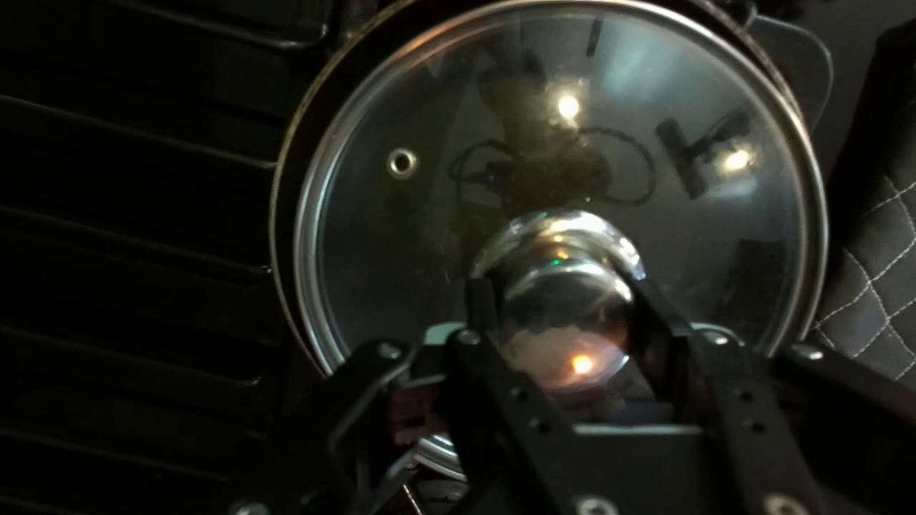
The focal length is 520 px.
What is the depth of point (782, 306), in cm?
19.8
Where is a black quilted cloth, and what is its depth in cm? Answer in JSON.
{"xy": [866, 310], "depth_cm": 27.7}
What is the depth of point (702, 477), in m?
0.085
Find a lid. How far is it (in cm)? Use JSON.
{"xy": [583, 106], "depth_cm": 17.5}
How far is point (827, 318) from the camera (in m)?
0.276
